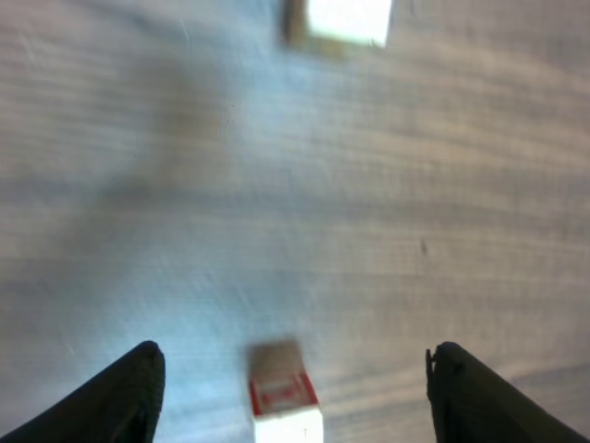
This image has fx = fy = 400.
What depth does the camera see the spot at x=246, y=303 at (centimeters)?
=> Its depth is about 18.6 centimeters.
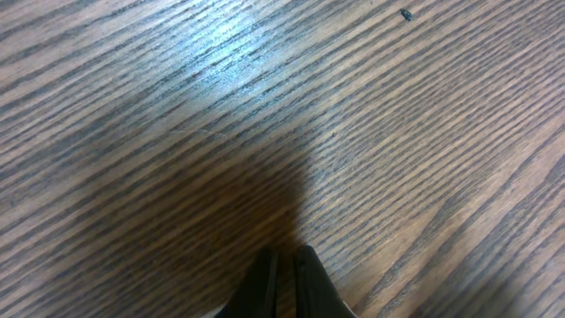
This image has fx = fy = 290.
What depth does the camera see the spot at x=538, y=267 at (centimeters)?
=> Its depth is about 12.2 centimeters.
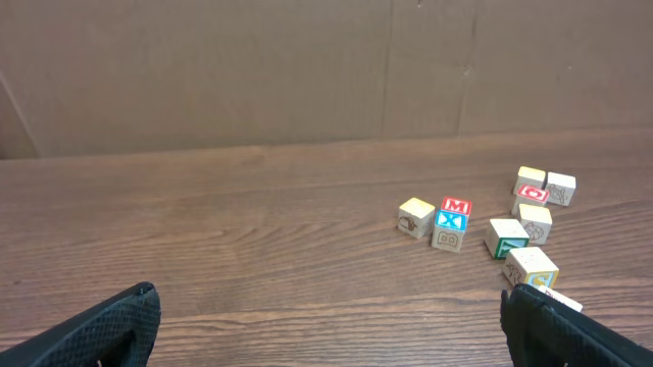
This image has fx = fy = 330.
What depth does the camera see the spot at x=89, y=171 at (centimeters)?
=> Its depth is about 52.9 centimeters.
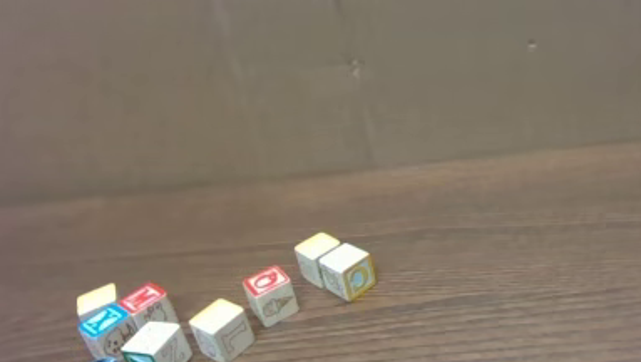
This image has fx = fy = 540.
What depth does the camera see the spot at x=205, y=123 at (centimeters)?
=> Its depth is about 70.0 centimeters.
